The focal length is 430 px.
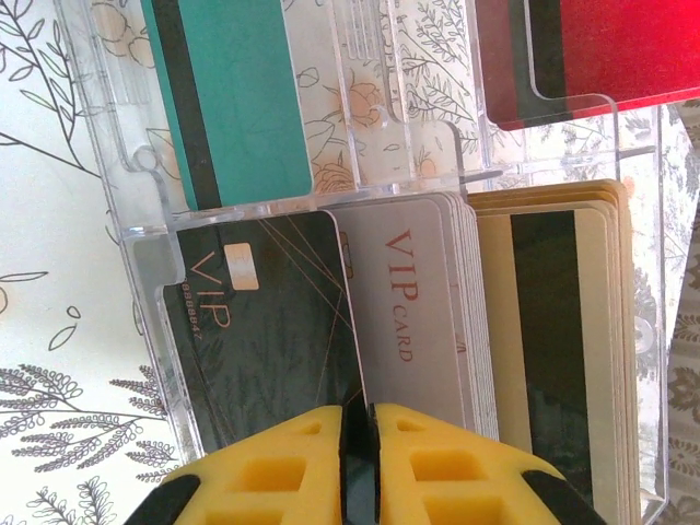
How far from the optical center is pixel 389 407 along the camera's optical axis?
8.6cm

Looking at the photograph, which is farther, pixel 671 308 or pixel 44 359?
pixel 671 308

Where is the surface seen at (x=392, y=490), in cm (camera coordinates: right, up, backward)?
(0.5, -3.2, -5.9)

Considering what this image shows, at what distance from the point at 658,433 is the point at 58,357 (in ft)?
1.70

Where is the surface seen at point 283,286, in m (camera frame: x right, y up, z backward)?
(-0.015, -0.005, -0.091)

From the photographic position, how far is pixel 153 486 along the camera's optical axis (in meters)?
0.13

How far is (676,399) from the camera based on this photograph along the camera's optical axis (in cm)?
47.0

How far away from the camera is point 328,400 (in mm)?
92

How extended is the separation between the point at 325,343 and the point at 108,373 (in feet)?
0.23

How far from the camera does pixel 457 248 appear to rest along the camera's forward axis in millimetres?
74

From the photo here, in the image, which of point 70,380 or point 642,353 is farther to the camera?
point 642,353

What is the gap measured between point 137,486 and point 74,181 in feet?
0.29

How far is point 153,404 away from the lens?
0.13 meters

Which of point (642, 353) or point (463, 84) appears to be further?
point (642, 353)

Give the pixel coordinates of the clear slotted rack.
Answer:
(142, 241)

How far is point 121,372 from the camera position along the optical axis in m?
0.12

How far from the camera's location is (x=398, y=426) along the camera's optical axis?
0.08 metres

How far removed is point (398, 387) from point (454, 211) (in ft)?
0.13
